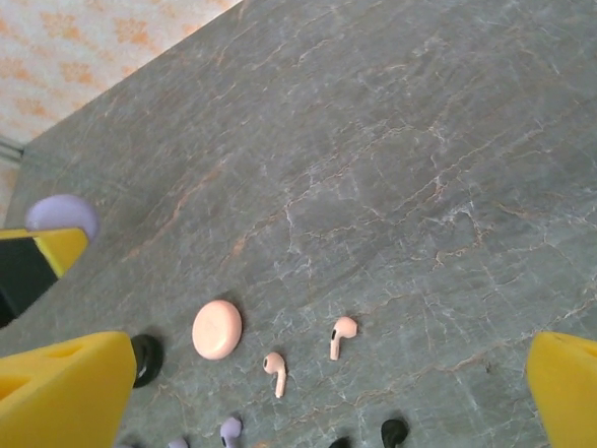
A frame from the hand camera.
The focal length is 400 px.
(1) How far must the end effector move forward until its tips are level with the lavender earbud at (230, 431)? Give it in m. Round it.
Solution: About 0.13m
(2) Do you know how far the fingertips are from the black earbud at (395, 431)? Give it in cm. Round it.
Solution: About 19cm
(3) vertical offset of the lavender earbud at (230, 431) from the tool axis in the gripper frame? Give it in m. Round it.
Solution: Down: 0.22m
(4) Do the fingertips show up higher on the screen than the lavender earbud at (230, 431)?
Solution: Yes
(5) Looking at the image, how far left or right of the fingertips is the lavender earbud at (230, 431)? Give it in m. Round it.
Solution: Left: 0.08m
